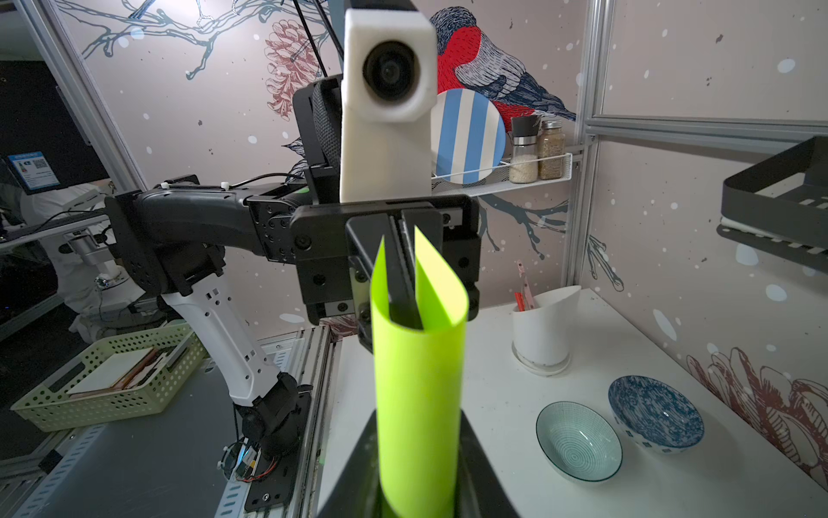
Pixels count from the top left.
[request] Does hugging the right side of the frame give less or more clearance from the white cup than hugging the left side?
[reply] less
[request] If the goal is to get the white cup nearer the photo's vertical midline, should I tap its right or left side?
[reply] right
[request] If this photo were printed on thin paper and viewed from the front, which side would the paper at pixel column 119, row 364 be on, left or right?
[reply] left
[request] Is the left half of the image free of the blue patterned bowl at pixel column 657, row 416?
[reply] yes
